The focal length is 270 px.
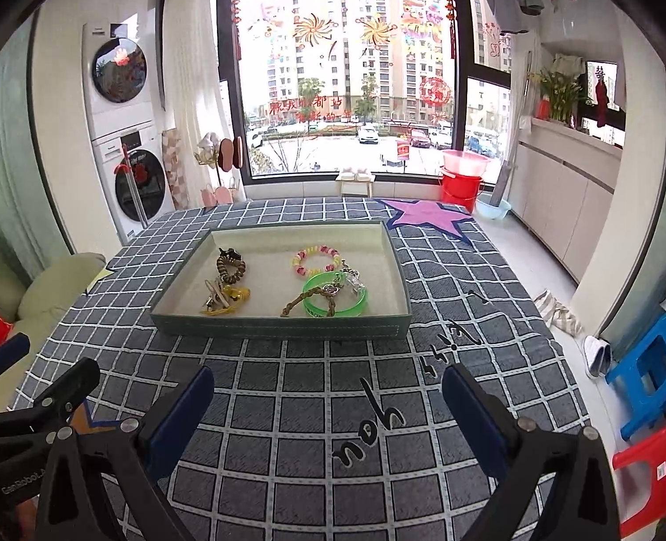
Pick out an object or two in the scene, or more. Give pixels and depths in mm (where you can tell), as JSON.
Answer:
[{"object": "grey-green tray", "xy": [281, 329], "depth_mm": 261}, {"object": "brown braided cord", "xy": [296, 301]}, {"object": "checked cloth", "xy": [289, 411], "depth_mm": 208}, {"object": "brown spiral hair tie", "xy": [230, 267]}, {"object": "pink-and-yellow bead bracelet", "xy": [315, 259]}, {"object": "purple star", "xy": [427, 215], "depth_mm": 523}]

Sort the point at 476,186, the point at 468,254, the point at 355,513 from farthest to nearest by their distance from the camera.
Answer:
the point at 476,186, the point at 468,254, the point at 355,513

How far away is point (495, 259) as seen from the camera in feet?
1.297

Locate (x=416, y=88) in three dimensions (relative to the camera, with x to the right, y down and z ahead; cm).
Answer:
(64.2, -141.0, 167.2)

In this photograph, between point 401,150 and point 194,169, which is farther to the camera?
point 401,150

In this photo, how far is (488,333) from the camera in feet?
0.874

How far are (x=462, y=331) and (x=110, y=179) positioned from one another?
1780 mm

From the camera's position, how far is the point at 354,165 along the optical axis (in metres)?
2.105

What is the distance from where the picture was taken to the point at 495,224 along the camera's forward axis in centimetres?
178.2

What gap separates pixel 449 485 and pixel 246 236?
42.9 centimetres

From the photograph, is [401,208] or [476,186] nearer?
[401,208]

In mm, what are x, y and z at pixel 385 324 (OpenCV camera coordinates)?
(51, 52, 256)

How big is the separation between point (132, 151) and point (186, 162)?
1.721ft

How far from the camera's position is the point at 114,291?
0.354 meters

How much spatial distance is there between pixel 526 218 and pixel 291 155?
1.917 metres

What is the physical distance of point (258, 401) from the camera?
0.706 ft

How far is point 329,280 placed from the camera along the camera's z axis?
34.6cm

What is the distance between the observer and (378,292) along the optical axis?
332 millimetres
